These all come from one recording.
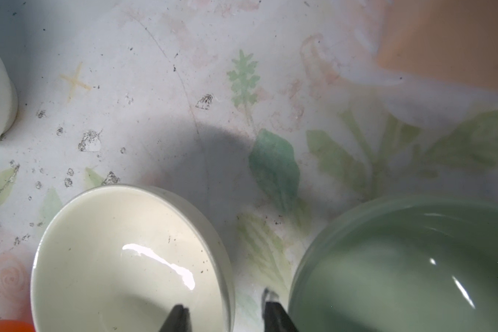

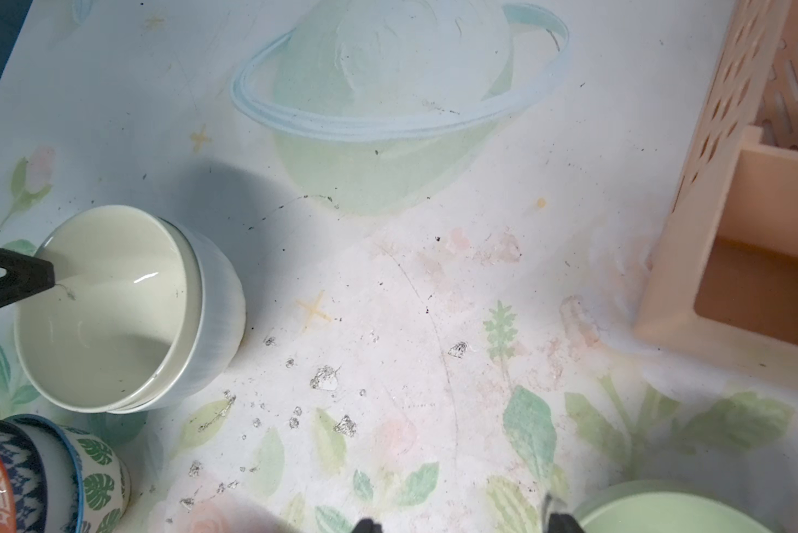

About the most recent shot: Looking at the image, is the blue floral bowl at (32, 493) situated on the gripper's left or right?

left

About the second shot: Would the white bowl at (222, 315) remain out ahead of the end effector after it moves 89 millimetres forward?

yep

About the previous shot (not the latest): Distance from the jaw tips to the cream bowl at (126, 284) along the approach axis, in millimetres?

69 millimetres

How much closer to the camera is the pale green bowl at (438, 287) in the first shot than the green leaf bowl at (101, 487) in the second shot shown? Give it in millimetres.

118 millimetres

